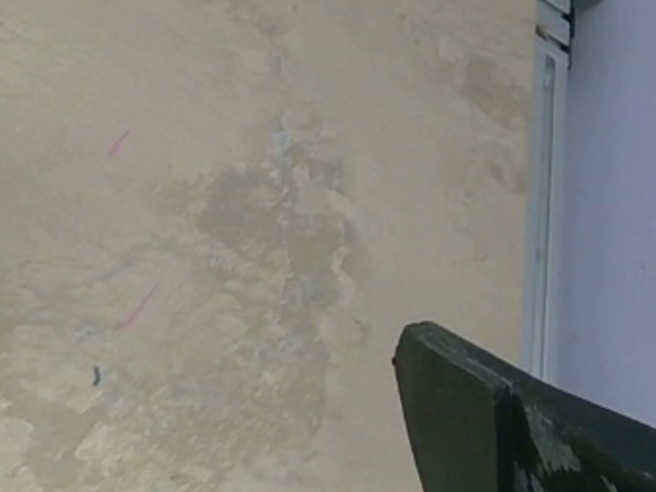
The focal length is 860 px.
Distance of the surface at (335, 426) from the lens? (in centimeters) 37.9 cm
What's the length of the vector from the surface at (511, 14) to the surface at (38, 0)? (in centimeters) 31.1 cm
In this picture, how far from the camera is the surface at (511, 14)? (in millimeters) 555 mm
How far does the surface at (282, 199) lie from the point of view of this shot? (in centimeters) 40.3 cm
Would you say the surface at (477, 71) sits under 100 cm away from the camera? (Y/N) Y
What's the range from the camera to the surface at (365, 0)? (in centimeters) 48.4 cm
